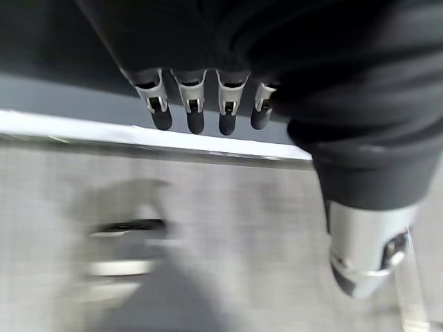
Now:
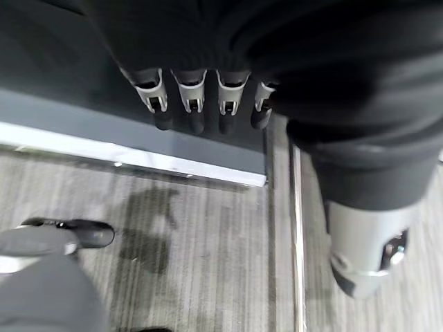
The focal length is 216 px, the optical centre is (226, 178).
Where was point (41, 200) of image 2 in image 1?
[187, 185]
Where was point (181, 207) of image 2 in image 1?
[279, 184]
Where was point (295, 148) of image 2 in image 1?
hidden
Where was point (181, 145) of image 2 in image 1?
hidden
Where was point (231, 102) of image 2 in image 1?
on the gripper
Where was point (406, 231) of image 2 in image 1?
on the gripper
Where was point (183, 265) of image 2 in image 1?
[287, 231]
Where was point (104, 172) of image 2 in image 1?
[224, 160]
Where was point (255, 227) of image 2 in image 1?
hidden
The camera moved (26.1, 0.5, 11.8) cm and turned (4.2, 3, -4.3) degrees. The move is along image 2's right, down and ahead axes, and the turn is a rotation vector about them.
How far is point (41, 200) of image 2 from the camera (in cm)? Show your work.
Match in image 1: (187, 185)
Lens distortion: small
Corrected for the turn = (187, 185) rotated by (-4.2, -3, 4.3) degrees = (174, 198)
Shift in x = 174 - 41 = 133 px
Pixels from centre = 174 - 226 = -52 px
Depth = (focal length * move right - pixels from centre * move ahead) / shift = (216 * 26.1 - (-52) * 11.8) / 133 = (5637.6 - (-613.6)) / 133 = 6251.2 / 133 = 47.0 cm
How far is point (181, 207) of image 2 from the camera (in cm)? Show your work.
Match in image 1: (279, 184)
Lens distortion: small
Corrected for the turn = (279, 184) rotated by (-4.2, -3, 4.3) degrees = (266, 203)
Shift in x = 266 - 181 = 85 px
Pixels from centre = 266 - 226 = 40 px
Depth = (focal length * move right - pixels from centre * move ahead) / shift = (216 * 26.1 - 40 * 11.8) / 85 = (5637.6 - 472) / 85 = 5165.6 / 85 = 60.8 cm
